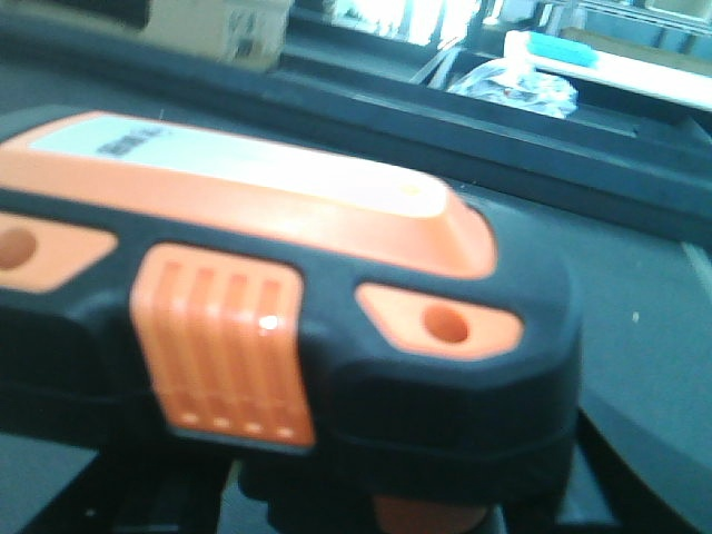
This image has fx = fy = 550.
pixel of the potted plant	potted plant not visible
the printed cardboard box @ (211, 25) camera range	80 centimetres
